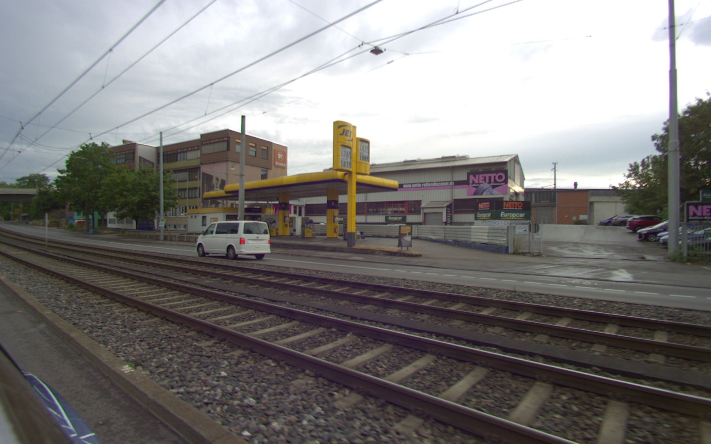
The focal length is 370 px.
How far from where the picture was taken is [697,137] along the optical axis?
2807 cm

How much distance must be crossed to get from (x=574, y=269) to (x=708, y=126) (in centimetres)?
2552

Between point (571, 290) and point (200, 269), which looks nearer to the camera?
point (571, 290)

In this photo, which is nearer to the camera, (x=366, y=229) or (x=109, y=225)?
(x=366, y=229)

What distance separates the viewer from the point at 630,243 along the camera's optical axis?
2942 centimetres

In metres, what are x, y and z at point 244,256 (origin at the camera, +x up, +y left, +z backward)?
(-1.64, 5.00, -17.52)

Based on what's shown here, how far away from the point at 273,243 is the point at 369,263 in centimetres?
502

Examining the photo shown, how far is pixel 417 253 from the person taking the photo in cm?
2138

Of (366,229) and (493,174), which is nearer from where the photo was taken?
(366,229)

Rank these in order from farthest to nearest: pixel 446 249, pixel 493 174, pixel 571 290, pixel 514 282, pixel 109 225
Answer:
pixel 109 225, pixel 493 174, pixel 446 249, pixel 514 282, pixel 571 290

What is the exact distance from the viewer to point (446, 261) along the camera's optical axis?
61.7ft

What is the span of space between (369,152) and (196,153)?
5020 cm

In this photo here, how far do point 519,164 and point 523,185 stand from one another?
5.42m

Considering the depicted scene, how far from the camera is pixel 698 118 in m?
29.8

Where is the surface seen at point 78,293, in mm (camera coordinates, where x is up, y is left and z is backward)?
(-1767, 6728, -9164)

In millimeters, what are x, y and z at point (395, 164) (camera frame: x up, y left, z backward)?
(9083, -7580, -61765)

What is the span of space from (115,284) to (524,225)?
1988 centimetres

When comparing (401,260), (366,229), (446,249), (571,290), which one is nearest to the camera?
(571,290)

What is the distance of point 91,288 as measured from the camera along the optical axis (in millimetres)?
9376

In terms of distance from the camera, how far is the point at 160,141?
1649 inches

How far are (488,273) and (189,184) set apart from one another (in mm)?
63482

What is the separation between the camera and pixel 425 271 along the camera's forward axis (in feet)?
52.2

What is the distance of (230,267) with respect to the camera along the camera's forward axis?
14832 millimetres
